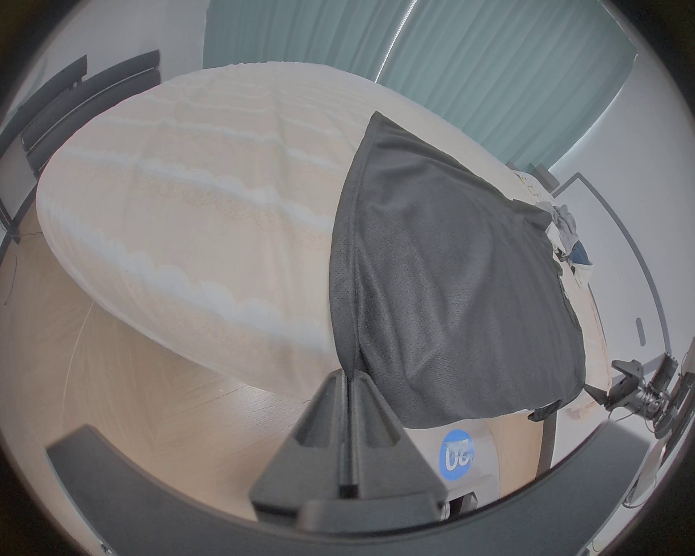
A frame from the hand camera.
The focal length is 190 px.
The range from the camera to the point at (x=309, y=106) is 22.9 centimeters.
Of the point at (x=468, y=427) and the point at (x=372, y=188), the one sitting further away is the point at (x=468, y=427).
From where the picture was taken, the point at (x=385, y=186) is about 17.1 centimeters away.
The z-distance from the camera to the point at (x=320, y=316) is 10.3 centimeters.
